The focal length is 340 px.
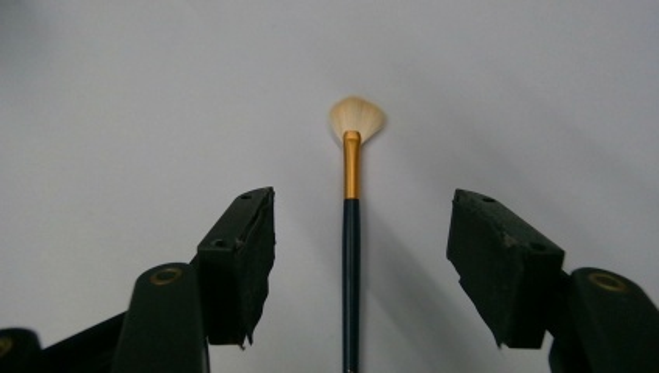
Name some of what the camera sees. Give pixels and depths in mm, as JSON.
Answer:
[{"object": "brush", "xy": [352, 233], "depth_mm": 154}]

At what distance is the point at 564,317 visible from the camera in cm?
6.4

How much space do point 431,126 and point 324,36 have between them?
0.085 m

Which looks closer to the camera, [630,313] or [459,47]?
[630,313]

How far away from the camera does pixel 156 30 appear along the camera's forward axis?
0.732ft

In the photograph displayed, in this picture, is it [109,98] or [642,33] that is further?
[109,98]

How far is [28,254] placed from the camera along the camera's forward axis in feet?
0.589

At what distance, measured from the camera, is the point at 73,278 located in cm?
17.1

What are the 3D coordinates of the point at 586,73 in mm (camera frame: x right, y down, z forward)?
(129, -57, 168)

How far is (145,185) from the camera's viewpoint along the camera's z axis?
183 mm

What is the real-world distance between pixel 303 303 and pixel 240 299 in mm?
85

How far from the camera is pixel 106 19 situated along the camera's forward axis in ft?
0.770

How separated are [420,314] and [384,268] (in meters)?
0.024

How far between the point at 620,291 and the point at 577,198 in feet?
0.342

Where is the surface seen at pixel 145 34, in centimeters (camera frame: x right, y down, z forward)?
(-12.2, -10.1, 22.3)

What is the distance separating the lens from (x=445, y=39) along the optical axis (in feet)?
0.609

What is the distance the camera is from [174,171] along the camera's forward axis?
0.599 ft

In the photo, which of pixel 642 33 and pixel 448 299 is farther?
pixel 642 33
